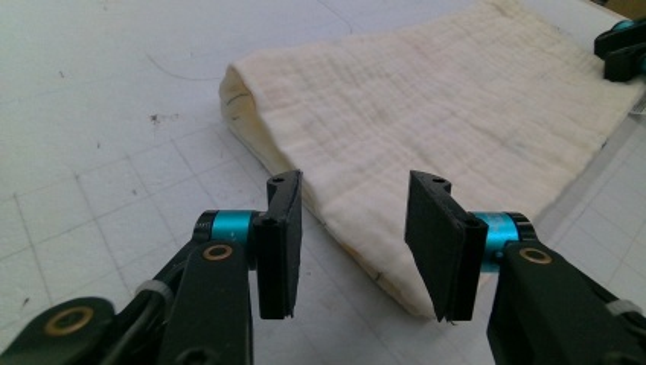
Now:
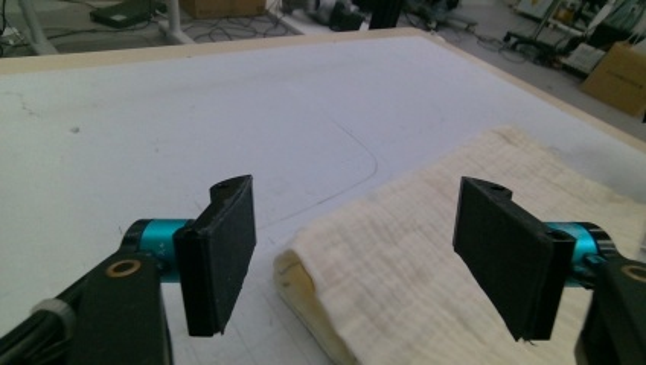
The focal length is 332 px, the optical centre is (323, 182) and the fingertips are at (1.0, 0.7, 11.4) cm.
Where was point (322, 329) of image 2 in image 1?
[267, 151]
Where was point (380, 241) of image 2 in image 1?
[339, 79]
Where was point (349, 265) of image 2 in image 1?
[300, 94]
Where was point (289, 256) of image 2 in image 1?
[234, 83]
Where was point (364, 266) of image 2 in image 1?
[318, 99]
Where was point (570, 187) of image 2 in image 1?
[566, 56]
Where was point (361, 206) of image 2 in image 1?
[321, 46]
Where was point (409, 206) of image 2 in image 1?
[377, 54]
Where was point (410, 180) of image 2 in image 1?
[383, 35]
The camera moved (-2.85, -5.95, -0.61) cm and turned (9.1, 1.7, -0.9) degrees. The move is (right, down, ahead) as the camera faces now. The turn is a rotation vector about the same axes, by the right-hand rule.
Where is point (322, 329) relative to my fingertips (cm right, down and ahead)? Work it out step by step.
In image 1: (267, 151)
Lens distortion: small
Without the rotation = (267, 151) rotated by (-9.1, -1.7, 0.9) degrees = (257, 203)
Disparity in y = 203 − 329 = -126 px
Pixels from centre = 203 − 182 = 21 px
Depth = (focal length × move down − pixels from centre × move ahead) / disparity = (332 × (-5.95) − 21 × (-0.61)) / (-126) = (-1975.4 − (-12.81)) / (-126) = -1962.59 / (-126) = 15.6 cm
Right of the camera = (x − centre x) × depth / focal length = (322 − 323) × 15.6 / 332 = 0.0 cm
Down from the camera = (y − centre y) × depth / focal length = (329 − 182) × 15.6 / 332 = 6.9 cm
From the fingertips = (right, down, depth) − fingertips = (0.0, 6.9, 15.6) − (1.0, 0.7, 11.4) = (-1.0, 6.2, 4.2) cm
If I closed now, would that point be between the fingertips? no
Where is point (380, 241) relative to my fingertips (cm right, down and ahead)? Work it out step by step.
In image 1: (339, 79)
Lens distortion: small
Without the rotation = (339, 79) rotated by (-9.1, -1.7, 0.9) degrees = (330, 135)
Disparity in y = 135 − 241 = -106 px
Pixels from centre = 135 − 182 = -47 px
Depth = (focal length × move down − pixels from centre × move ahead) / disparity = (332 × (-5.95) − (-47) × (-0.61)) / (-106) = (-1975.4 − 28.67) / (-106) = -2004.07 / (-106) = 18.9 cm
Right of the camera = (x − centre x) × depth / focal length = (380 − 323) × 18.9 / 332 = 3.2 cm
Down from the camera = (y − centre y) × depth / focal length = (241 − 182) × 18.9 / 332 = 3.4 cm
From the fingertips = (right, down, depth) − fingertips = (3.2, 3.4, 18.9) − (1.0, 0.7, 11.4) = (2.2, 2.7, 7.5) cm
If I closed now, would that point be between the fingertips? no
